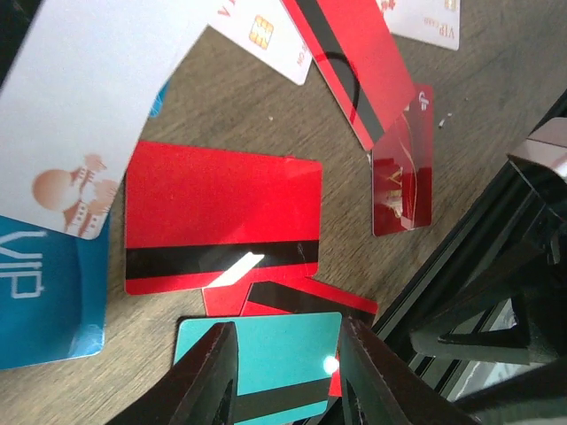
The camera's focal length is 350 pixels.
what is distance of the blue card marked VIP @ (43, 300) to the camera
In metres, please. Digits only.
0.107
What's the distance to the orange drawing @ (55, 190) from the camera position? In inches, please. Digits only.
4.2
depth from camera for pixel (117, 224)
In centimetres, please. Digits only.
11.8
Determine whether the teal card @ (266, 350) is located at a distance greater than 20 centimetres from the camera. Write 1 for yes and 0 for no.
0
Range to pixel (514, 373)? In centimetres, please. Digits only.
29.0
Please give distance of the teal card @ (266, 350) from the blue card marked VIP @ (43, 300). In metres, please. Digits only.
0.089
